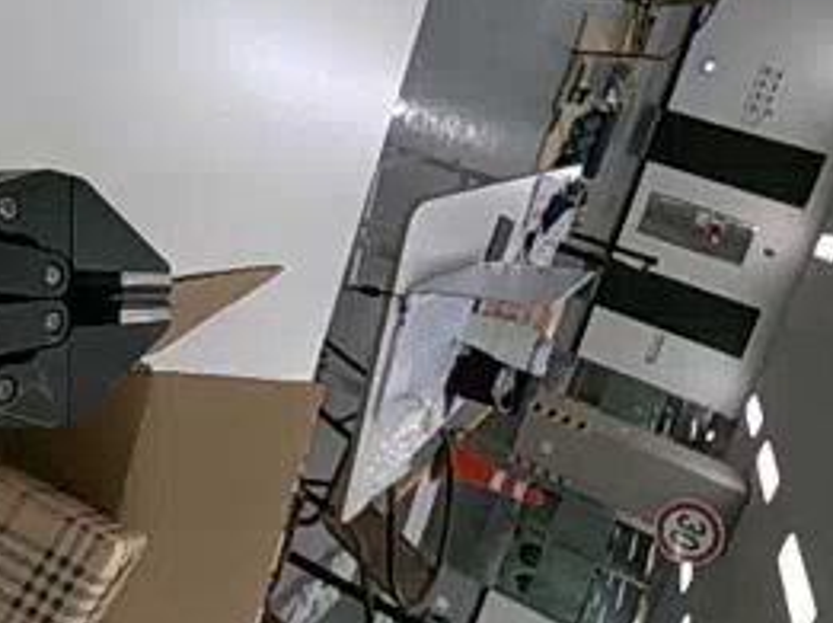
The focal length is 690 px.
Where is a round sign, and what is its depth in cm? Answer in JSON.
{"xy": [687, 519], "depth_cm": 466.2}
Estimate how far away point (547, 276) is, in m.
1.294
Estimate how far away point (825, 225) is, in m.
9.196
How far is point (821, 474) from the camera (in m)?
5.460
